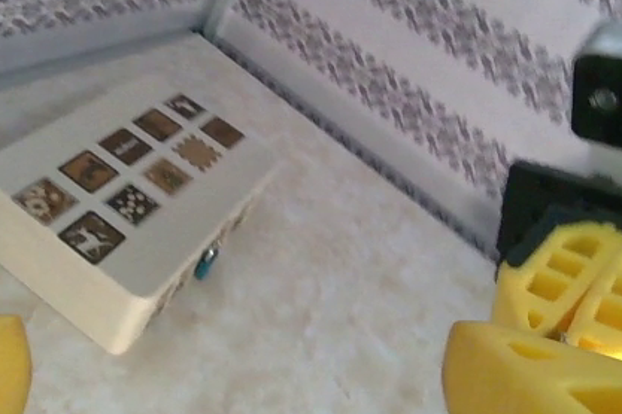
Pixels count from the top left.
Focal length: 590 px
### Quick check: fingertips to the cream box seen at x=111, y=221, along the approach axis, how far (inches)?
12.6 in forward.

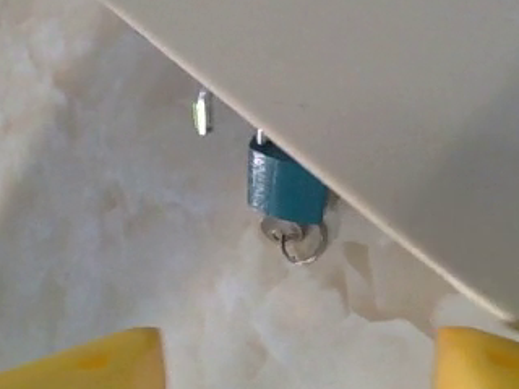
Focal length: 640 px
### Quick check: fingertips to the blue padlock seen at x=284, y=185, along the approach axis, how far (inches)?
3.7 in forward.

